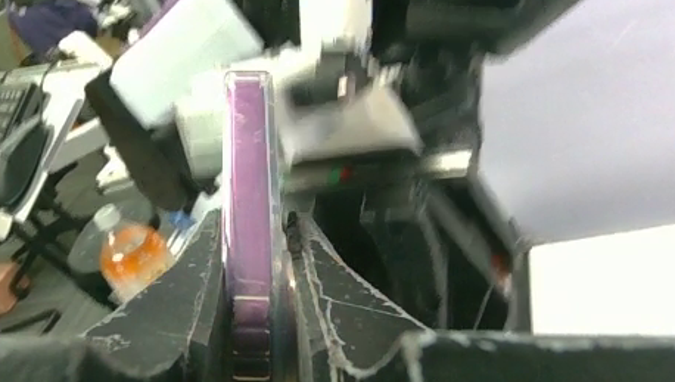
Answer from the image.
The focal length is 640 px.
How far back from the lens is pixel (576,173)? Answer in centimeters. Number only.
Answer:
75.2
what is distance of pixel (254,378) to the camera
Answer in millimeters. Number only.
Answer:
107
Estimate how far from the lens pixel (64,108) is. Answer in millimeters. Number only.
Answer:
619
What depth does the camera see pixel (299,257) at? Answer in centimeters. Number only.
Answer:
11.2
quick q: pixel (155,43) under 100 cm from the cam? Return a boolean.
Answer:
True
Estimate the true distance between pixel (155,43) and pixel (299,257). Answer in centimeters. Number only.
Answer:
31.6
